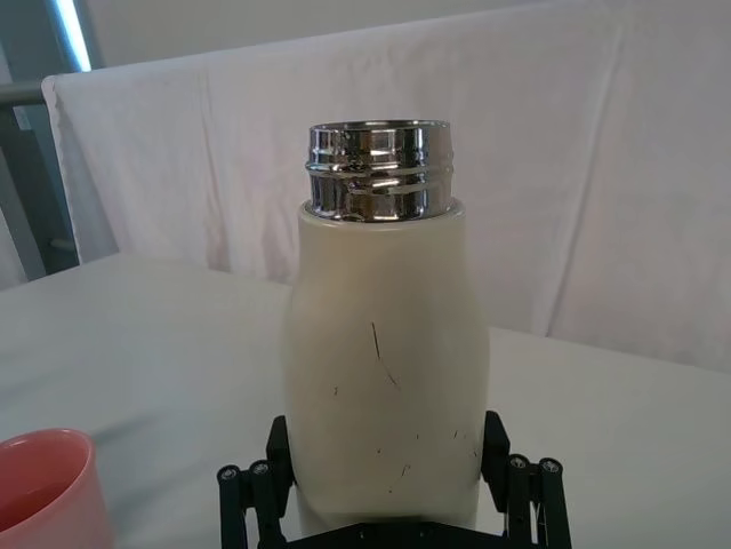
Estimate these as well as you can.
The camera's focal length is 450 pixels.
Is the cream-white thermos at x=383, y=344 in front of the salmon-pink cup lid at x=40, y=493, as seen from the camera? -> yep
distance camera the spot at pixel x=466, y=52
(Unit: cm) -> 44.8 cm
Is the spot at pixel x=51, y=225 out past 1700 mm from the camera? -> nope
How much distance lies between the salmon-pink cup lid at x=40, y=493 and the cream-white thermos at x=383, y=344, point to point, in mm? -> 223 mm
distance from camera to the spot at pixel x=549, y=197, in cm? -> 45.1 cm
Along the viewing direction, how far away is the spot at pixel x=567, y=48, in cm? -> 40.2 cm
